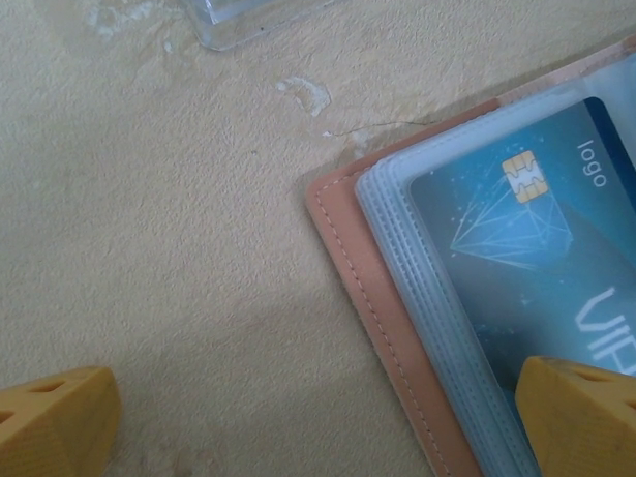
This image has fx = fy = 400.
what is distance of the spot at pixel <103, 276> to the camera Answer: Roughly 0.102 metres.
what is distance of the spot at pixel <12, 268> to the camera Answer: Roughly 0.100 metres.
what is distance of the spot at pixel <312, 222> to the camera Answer: Roughly 0.108 metres.
